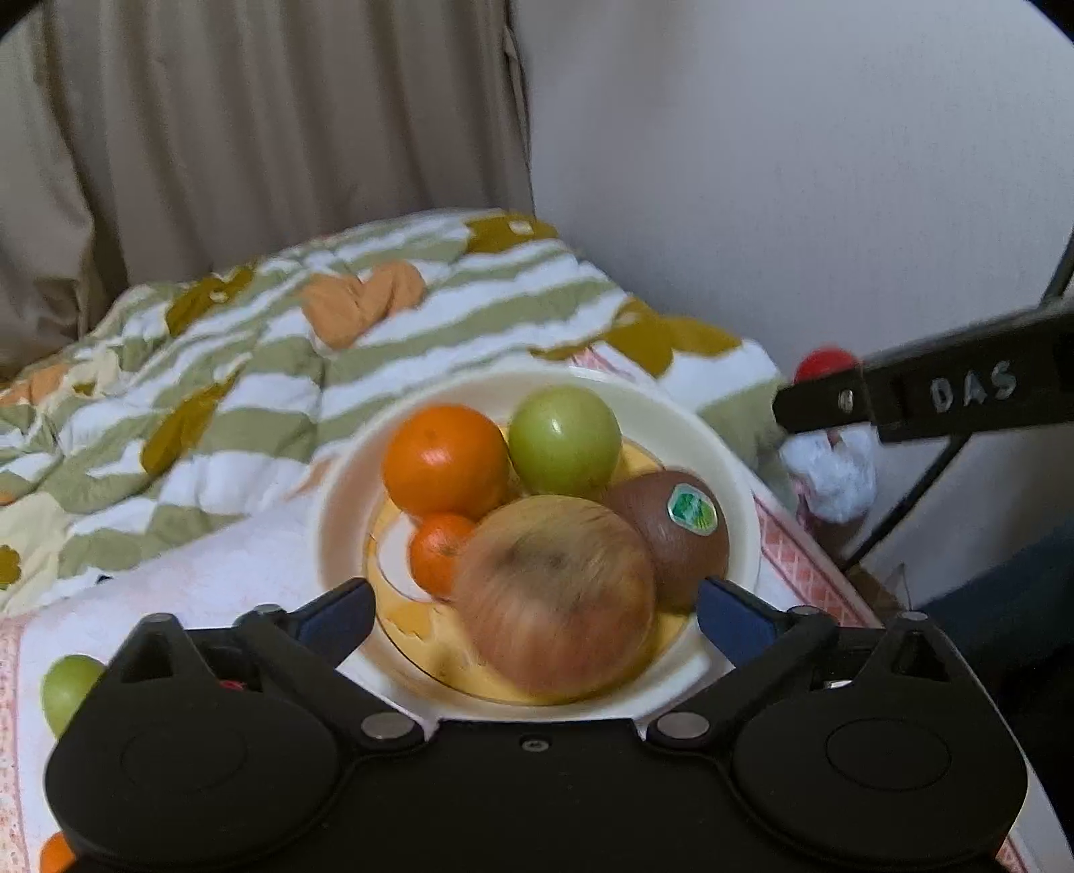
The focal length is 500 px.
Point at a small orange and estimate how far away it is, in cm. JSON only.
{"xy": [437, 553], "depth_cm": 20.0}
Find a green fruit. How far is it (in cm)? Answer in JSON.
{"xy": [564, 440], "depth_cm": 22.6}
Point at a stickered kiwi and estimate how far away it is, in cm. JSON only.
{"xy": [675, 528], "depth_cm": 19.2}
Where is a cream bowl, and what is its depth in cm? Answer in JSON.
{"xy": [729, 497], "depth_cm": 22.2}
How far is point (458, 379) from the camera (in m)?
0.276
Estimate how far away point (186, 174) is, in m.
0.837
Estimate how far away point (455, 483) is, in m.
0.219
